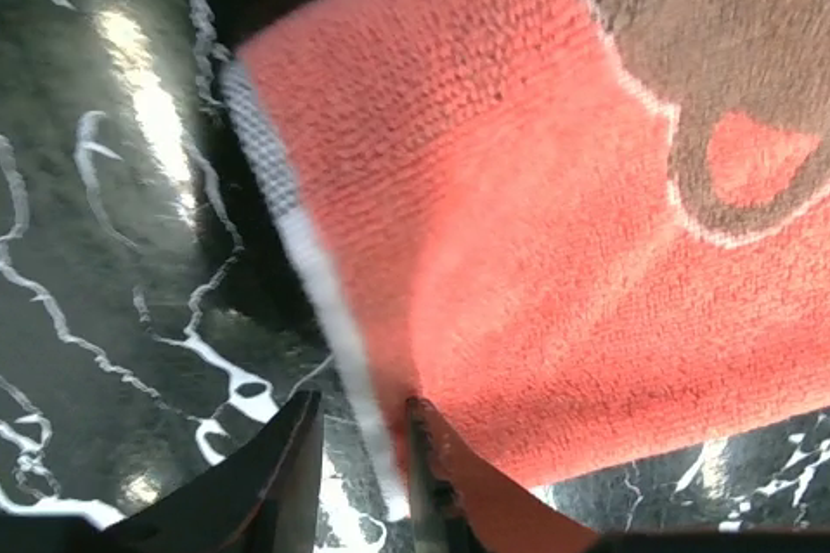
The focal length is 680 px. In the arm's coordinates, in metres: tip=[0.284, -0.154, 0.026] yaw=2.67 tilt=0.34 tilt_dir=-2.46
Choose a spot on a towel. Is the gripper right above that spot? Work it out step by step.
Towel: at (586, 162)
Spot straight below the gripper: (363, 412)
Offset right in the image ≈ 0.038 m
Offset up in the image ≈ 0.058 m
Image right, in the arm's axes = (cos(yaw), sin(yaw)) = (cos(2.67), sin(2.67)) = (-0.891, 0.454)
Image up, in the arm's axes = (-sin(yaw), cos(yaw)) = (-0.454, -0.891)
Move = offset right × image right + offset up × image up = 0.038 × (-0.891, 0.454) + 0.058 × (-0.454, -0.891) = (-0.060, -0.034) m
New position = tip + move = (0.284, -0.154) + (-0.060, -0.034) = (0.224, -0.188) m
Distance to move = √((-0.060)² + (-0.034)²) = 0.069 m
Lined up (within 0.02 m)? 0.069 ≥ 0.02, so no
